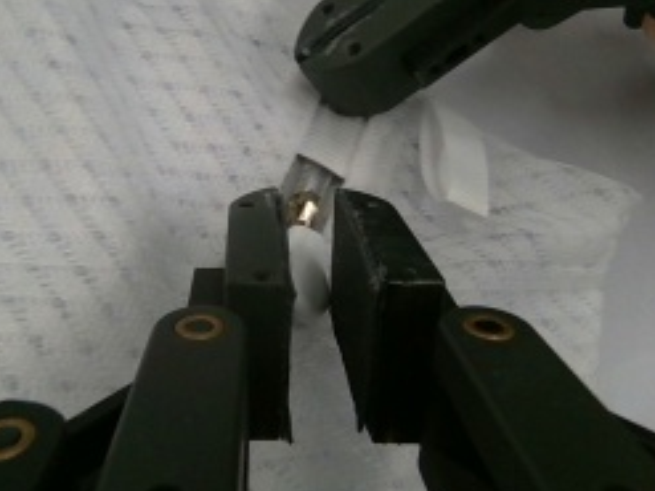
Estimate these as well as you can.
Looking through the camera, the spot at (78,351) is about 92 mm away.
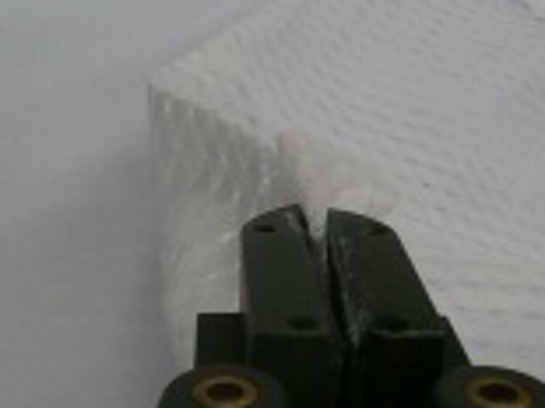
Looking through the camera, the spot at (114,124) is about 177 mm away.
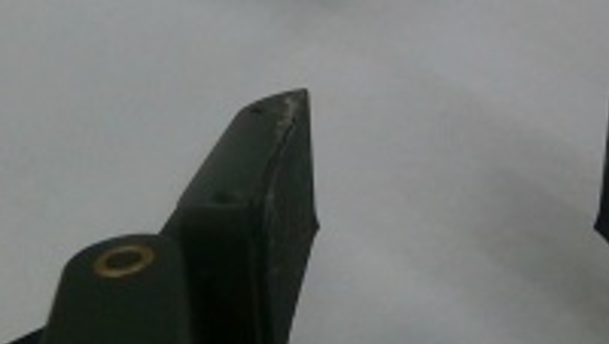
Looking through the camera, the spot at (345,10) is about 163 mm away.
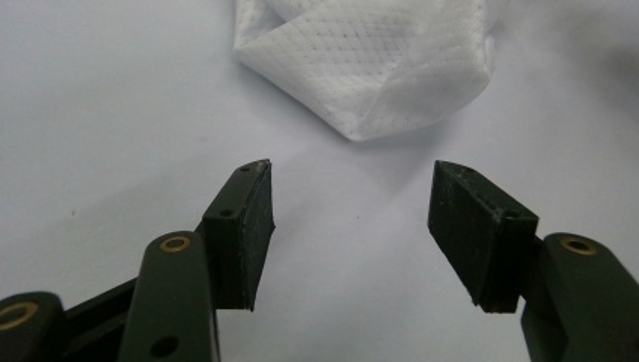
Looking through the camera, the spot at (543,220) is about 191 mm away.
